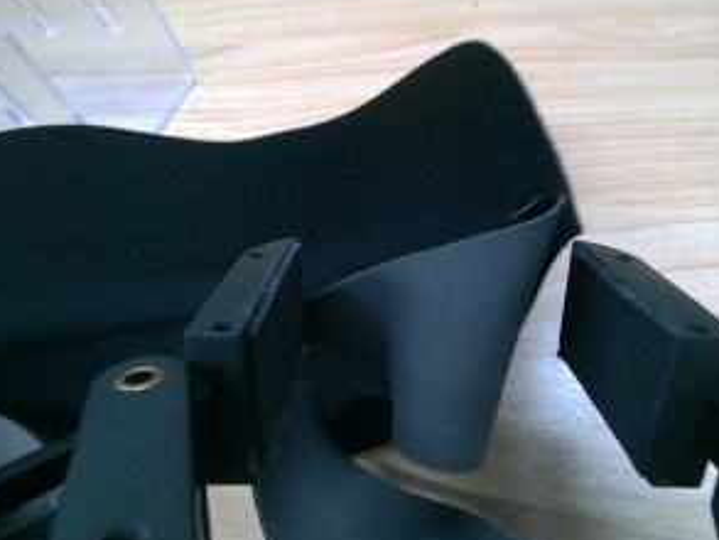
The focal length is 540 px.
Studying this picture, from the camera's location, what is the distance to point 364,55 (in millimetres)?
237

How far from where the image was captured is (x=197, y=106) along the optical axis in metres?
0.244

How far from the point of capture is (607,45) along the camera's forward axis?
200mm

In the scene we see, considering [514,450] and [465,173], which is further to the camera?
[465,173]

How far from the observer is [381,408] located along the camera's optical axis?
0.414 feet

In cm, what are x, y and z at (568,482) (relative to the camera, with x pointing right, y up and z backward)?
(4.9, -5.0, -12.3)

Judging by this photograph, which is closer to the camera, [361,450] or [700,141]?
[361,450]

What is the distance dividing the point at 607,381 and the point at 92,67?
277 millimetres

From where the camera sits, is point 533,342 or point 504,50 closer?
point 533,342

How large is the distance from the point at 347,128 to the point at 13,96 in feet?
0.401

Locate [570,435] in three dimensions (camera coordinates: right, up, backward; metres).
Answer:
(0.052, -0.041, -0.128)

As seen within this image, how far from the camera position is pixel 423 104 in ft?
0.649

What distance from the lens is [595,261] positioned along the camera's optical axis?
9.1 cm

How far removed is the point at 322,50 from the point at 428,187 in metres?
0.108

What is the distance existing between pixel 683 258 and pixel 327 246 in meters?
0.107

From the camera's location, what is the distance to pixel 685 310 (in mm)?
73

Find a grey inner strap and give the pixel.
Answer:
[447, 337]

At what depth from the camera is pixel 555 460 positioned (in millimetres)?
127
